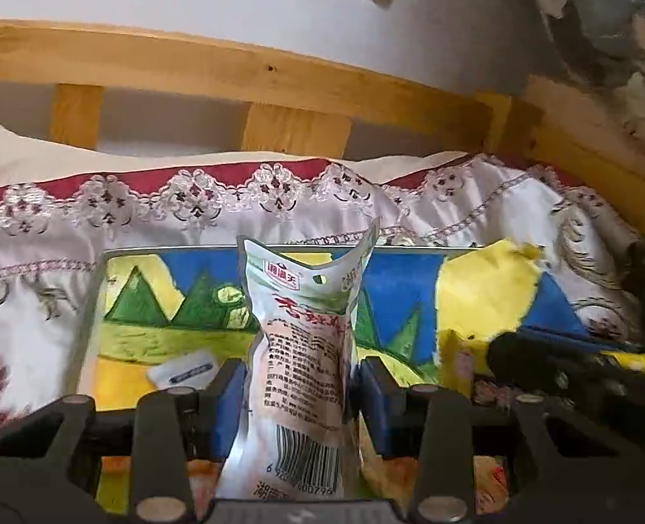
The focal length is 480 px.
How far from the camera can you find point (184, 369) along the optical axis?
280 millimetres

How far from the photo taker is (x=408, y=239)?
0.43 m

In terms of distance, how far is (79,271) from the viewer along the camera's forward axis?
1.109 ft

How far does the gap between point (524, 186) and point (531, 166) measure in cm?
7.7

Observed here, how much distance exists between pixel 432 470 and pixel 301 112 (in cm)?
44.3

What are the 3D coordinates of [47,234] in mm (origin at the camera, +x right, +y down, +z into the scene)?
(-207, -20, 319)

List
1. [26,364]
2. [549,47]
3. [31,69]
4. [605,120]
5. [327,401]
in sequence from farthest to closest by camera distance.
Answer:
[549,47], [605,120], [31,69], [26,364], [327,401]

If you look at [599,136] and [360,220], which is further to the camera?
[599,136]

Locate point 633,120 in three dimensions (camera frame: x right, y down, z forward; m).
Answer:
(0.337, -0.150, 0.421)

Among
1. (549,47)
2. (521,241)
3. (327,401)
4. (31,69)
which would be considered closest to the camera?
(327,401)

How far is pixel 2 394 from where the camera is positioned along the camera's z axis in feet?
0.75

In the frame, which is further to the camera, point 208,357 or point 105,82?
point 105,82

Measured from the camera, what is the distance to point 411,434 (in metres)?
0.10

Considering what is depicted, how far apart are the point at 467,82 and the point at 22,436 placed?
0.65 m

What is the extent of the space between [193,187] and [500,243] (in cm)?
25.9

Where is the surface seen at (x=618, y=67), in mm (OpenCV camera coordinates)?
(314, -201, 404)

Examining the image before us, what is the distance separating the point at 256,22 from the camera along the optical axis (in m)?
0.46

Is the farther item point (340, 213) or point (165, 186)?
point (340, 213)

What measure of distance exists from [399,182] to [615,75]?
0.27m

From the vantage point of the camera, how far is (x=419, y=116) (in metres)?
0.53

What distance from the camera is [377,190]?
17.58 inches

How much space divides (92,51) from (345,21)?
28.8 cm

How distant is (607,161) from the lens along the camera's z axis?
487mm
